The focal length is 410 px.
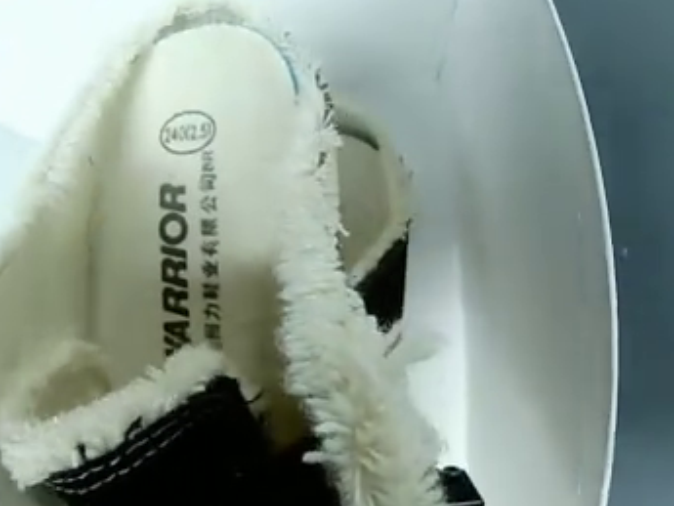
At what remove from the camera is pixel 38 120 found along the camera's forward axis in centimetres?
21.5

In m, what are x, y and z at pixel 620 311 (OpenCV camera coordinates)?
(0.160, 0.030, 0.192)

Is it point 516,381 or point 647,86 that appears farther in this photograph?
point 647,86

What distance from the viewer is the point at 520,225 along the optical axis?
118mm

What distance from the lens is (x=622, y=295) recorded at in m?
0.193

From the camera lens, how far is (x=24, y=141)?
9.02 inches

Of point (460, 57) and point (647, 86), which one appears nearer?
point (460, 57)

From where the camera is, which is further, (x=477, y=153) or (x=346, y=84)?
(x=346, y=84)

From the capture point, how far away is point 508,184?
0.126m

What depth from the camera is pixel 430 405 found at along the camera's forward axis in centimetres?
19.5

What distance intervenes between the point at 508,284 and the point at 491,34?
8.8 centimetres

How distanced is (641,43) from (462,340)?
263 millimetres

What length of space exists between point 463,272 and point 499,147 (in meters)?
0.084

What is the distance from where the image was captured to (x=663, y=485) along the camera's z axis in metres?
0.170

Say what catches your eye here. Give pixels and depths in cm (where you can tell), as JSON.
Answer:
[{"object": "shoe", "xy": [211, 258]}, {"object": "box", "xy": [526, 237], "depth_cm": 11.3}]

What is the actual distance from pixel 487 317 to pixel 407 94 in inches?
5.16

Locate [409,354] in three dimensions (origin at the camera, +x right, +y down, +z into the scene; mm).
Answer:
(35, 48, 192)

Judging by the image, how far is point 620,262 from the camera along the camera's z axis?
0.196 m
